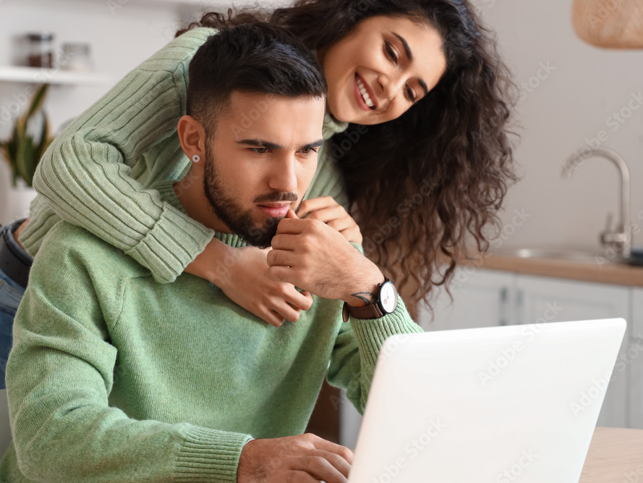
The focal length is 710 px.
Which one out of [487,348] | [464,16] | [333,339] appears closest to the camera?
[487,348]

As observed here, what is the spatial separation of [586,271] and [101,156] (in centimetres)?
180

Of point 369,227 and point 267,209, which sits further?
point 369,227

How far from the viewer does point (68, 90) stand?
3.04 metres

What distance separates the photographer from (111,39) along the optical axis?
122 inches

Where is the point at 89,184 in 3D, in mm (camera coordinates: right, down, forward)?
(-342, -84, 1048)

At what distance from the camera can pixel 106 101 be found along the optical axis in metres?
1.18

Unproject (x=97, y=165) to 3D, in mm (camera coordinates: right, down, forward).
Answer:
(-340, -115, 1077)

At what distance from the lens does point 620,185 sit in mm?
2910

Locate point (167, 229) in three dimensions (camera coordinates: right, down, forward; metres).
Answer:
(-0.23, -0.02, 1.05)

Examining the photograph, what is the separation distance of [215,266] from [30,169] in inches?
76.4

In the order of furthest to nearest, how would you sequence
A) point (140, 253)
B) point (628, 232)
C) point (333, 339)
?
point (628, 232) > point (333, 339) > point (140, 253)

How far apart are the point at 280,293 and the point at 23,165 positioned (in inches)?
77.3

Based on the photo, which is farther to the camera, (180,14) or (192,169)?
(180,14)

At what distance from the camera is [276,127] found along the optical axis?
1010 millimetres

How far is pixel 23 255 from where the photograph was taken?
4.56ft

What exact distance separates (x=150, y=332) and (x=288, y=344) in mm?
239

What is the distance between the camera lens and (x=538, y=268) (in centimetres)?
256

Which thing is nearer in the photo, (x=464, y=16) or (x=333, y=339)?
(x=333, y=339)

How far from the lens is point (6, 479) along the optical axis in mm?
1078

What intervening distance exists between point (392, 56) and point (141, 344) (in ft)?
2.33

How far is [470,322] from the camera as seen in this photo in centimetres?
287

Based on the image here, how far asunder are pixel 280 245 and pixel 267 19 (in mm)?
740
